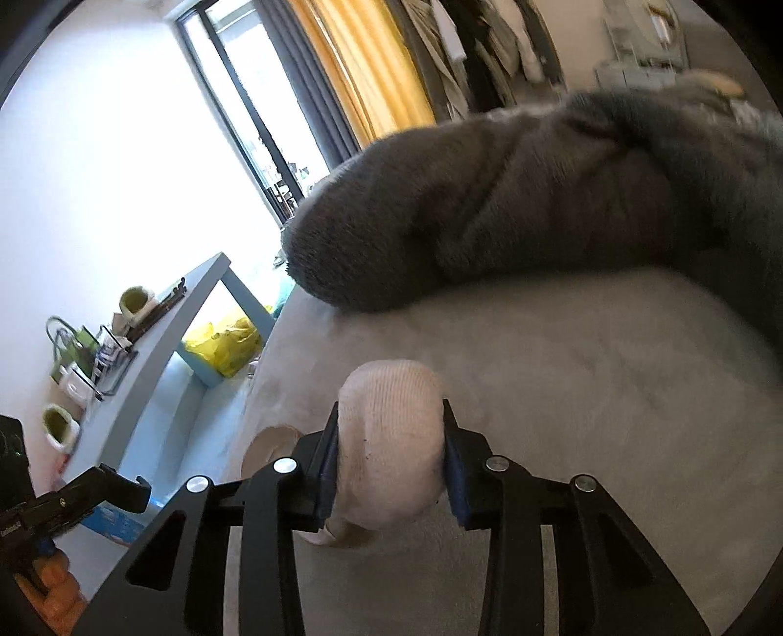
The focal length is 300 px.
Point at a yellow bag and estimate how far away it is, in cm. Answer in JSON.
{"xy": [220, 343], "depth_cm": 107.6}
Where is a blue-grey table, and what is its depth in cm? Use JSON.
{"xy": [162, 352], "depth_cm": 48.3}
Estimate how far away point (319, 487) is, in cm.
7.0
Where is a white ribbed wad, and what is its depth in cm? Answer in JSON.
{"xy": [392, 465], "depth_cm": 8.5}
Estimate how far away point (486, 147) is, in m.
0.23
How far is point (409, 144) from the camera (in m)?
0.22
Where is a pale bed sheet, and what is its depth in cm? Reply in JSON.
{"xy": [563, 382], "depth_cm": 16.2}
